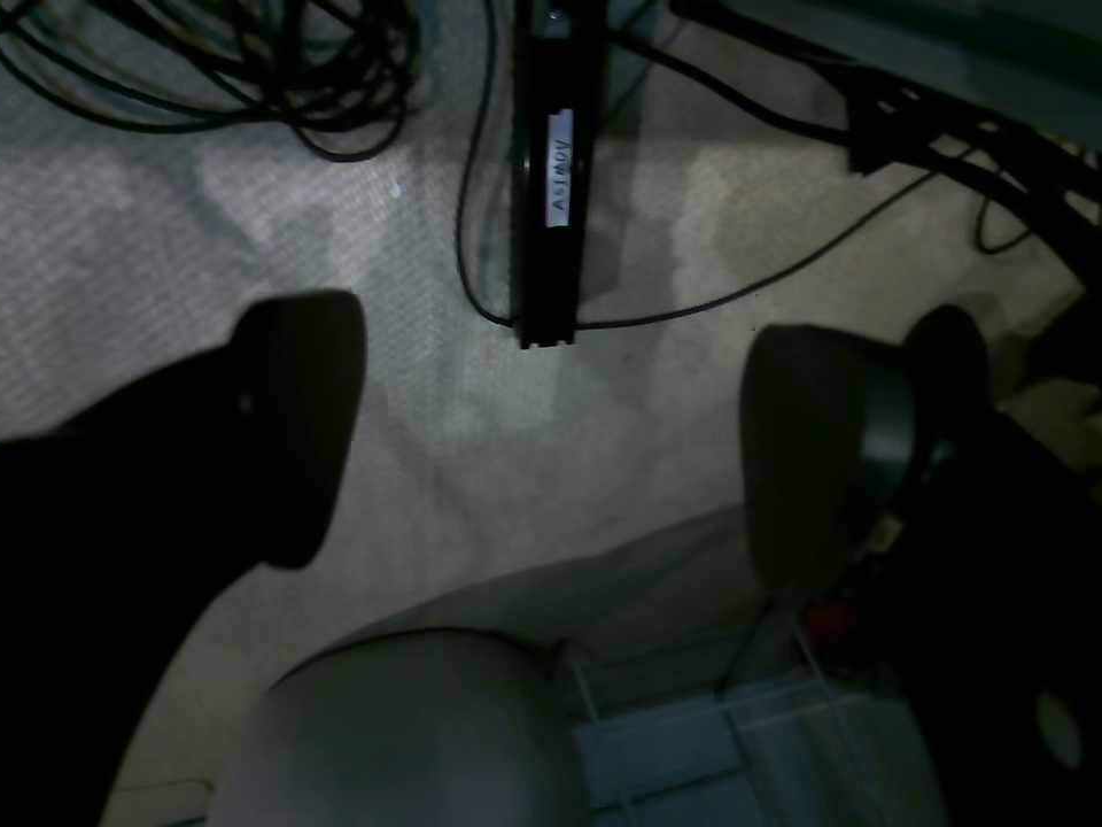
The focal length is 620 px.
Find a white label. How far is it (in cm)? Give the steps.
Position in the image: (558, 174)
Edge pixels: (556, 227), (561, 109)
Apparent size = sqrt((561 - 556)^2 + (227 - 109)^2) = 118 px
Real size ≈ 10.8 cm
Depth = focal length * real size / apparent size = 620 * 10.8 / 118 = 56.7 cm
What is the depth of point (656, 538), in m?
1.188
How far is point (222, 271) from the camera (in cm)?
62.6
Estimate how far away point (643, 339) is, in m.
0.847
